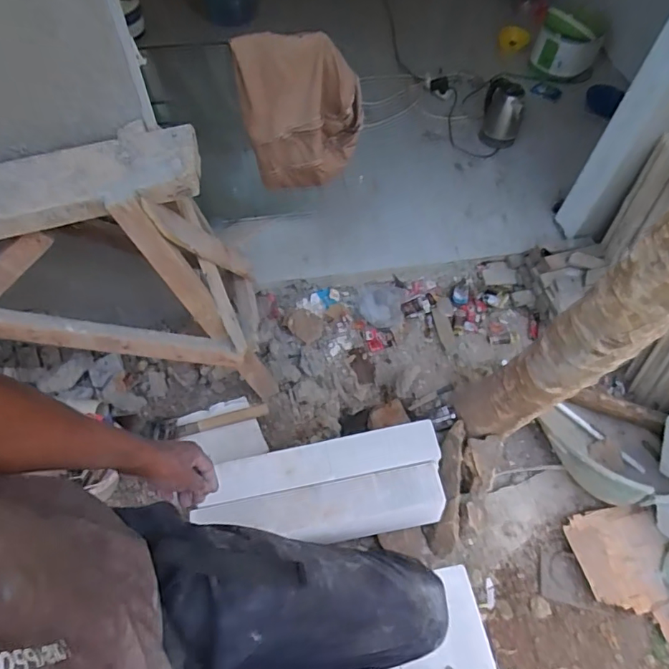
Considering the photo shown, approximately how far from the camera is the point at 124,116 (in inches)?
44.97

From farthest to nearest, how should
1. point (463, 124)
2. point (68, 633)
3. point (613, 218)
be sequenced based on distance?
point (463, 124) → point (613, 218) → point (68, 633)

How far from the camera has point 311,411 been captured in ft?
5.01

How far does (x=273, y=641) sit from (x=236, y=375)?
1105mm

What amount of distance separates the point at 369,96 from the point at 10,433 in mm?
2107

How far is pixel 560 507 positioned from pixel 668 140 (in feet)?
3.58

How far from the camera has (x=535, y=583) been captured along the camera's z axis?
1311 millimetres

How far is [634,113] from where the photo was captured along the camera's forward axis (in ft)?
4.94

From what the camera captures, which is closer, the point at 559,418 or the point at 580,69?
the point at 559,418

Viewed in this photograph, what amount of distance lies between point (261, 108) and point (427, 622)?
1.16 meters

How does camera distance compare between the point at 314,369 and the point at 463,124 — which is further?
the point at 463,124

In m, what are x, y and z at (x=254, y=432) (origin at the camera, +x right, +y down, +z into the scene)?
(-0.219, 0.268, 1.378)

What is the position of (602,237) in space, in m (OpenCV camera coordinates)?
(0.905, -0.327, 1.728)

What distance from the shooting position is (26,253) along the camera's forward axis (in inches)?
42.51

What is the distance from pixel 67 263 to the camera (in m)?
1.47

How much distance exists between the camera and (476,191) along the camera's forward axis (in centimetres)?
199.4

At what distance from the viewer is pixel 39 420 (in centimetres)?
47.0

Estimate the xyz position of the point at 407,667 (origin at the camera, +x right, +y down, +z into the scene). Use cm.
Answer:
(14.6, 67.2, 100.5)

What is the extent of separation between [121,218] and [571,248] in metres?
1.48

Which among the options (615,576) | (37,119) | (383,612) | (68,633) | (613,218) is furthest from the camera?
(613,218)

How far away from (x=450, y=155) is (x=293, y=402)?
48.10 inches

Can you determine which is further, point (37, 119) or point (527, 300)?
point (527, 300)

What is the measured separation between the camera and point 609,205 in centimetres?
168.1
